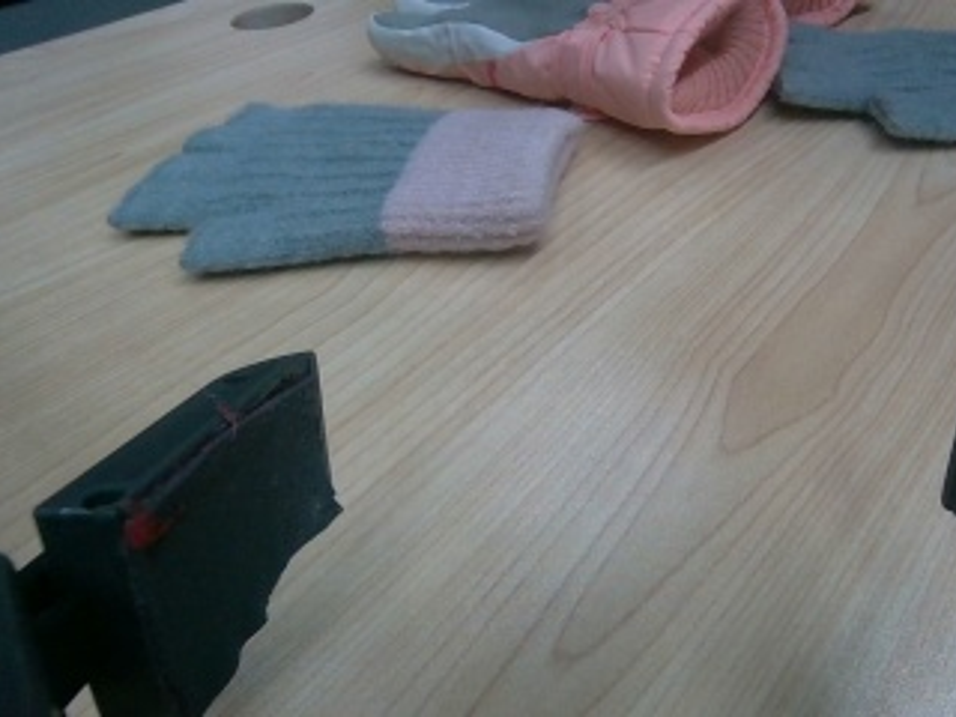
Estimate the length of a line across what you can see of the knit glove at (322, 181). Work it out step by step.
Physical span: about 15.8 cm
Endpoints: (125, 198), (565, 162)
Span in the image = sqrt((565 - 125)^2 + (198 - 162)^2) = 441 px
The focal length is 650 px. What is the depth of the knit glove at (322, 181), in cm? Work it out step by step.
Depth = focal length * physical span / span in the image = 650 * 15.8 / 441 = 23.3 cm
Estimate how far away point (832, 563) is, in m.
0.13
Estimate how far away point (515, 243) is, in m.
0.20
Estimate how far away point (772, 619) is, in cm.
12.2
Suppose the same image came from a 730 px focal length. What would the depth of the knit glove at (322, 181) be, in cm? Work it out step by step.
Depth = focal length * physical span / span in the image = 730 * 15.8 / 441 = 26.2 cm
